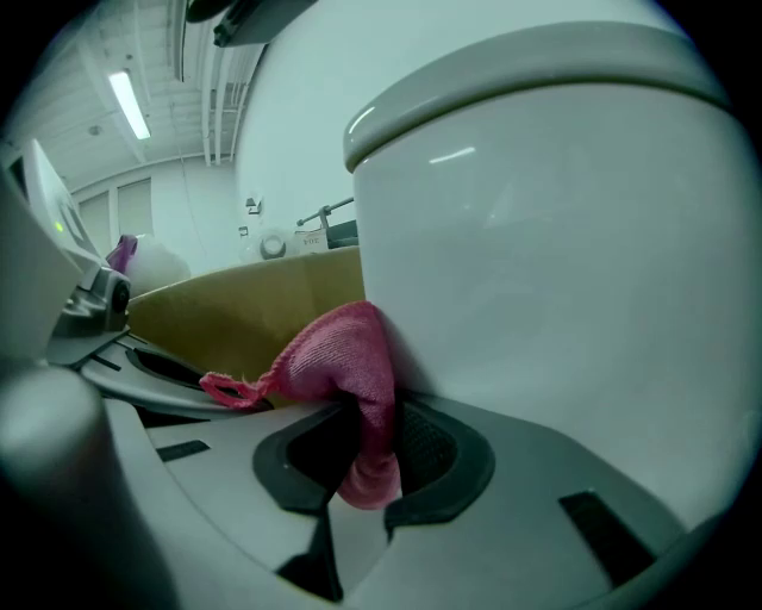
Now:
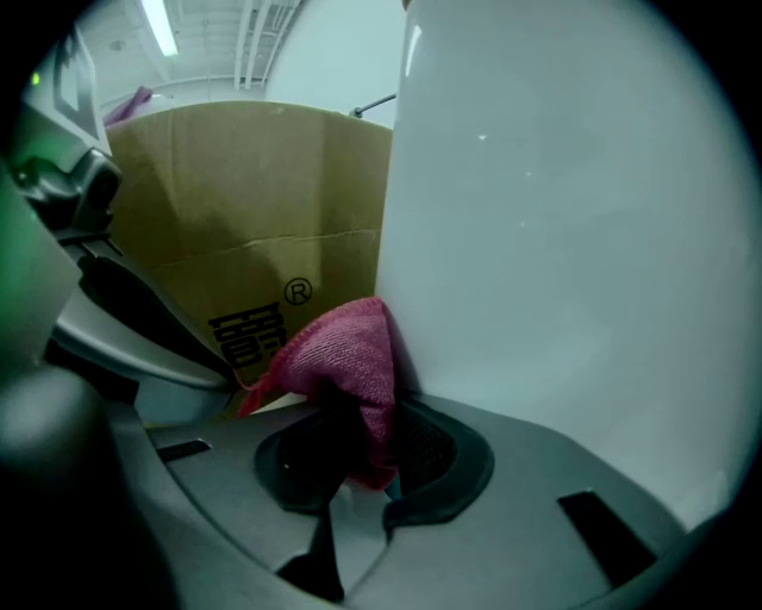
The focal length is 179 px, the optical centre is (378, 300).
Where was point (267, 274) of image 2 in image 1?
hidden
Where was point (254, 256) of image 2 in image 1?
hidden
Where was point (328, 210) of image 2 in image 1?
hidden
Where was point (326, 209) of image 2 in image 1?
hidden
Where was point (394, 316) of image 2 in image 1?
moved
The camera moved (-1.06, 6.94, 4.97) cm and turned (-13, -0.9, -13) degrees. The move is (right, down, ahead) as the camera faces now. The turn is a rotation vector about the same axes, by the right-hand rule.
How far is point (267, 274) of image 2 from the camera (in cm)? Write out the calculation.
Same point in image 1: hidden, so can't triangulate
Depth: about 16.7 cm
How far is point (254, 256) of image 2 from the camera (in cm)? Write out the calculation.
Same point in image 1: hidden, so can't triangulate
Depth: about 15.1 cm
